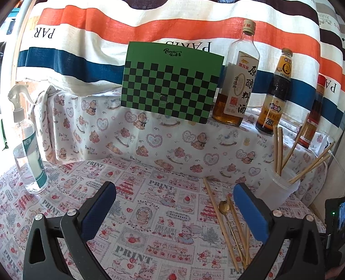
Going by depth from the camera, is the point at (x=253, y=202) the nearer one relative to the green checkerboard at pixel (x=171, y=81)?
yes
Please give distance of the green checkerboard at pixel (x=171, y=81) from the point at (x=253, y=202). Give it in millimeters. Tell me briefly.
About 218 mm apart.
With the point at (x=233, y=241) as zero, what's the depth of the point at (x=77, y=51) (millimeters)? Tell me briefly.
62 mm.
